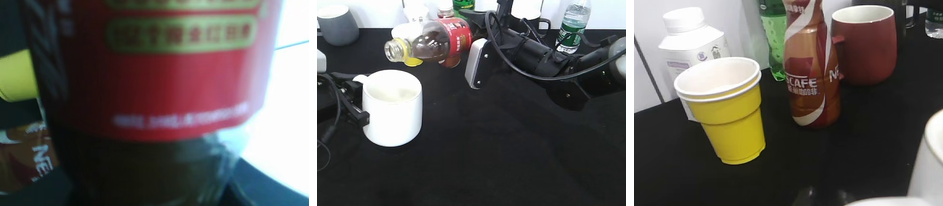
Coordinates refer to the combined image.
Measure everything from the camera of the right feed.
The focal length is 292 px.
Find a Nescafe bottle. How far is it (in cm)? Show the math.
Pixel: (810, 71)
Edges: (782, 63), (838, 63)
Size in pixels = 838 - 782 = 56 px
True size: about 5.4 cm
Distance = focal length * true size / size in pixels = 292 * 5.4 / 56 = 28.2 cm
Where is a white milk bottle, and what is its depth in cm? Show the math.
Pixel: (688, 34)
Edges: (662, 50), (712, 28)
Size in pixels = sqrt((712 - 662)^2 + (50 - 28)^2) = 55 px
True size: about 5.5 cm
Distance = focal length * true size / size in pixels = 292 * 5.5 / 55 = 29.2 cm
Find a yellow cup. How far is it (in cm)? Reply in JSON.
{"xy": [727, 109], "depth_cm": 23.6}
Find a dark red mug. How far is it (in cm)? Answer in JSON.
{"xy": [867, 40], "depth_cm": 34.2}
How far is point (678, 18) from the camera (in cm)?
28.4
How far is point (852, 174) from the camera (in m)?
0.246
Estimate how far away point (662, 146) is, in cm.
30.5
